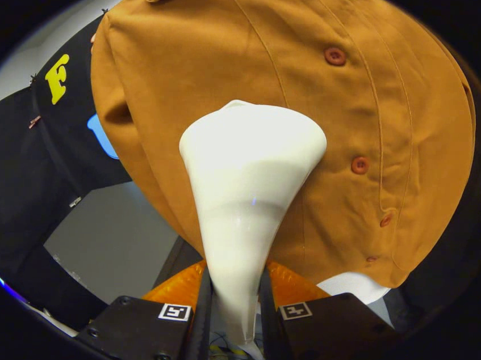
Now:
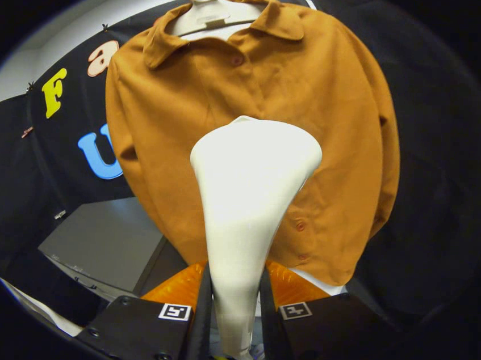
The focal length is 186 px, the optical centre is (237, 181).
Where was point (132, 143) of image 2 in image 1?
[124, 99]
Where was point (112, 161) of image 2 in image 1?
hidden
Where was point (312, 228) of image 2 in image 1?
[396, 222]
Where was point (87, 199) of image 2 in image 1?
[99, 184]
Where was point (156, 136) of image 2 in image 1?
[161, 82]
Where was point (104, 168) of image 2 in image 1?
hidden
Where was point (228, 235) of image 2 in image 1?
moved
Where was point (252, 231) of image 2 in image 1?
moved
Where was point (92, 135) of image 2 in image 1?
hidden
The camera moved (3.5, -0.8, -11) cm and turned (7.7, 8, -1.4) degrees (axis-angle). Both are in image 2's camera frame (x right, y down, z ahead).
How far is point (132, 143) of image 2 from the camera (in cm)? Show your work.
Match in image 1: (124, 99)
Lens distortion: too large to triangulate
Depth by eye: about 24.3 cm
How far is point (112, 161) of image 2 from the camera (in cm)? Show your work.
Match in image 1: hidden, so can't triangulate
Depth by eye: about 80.4 cm
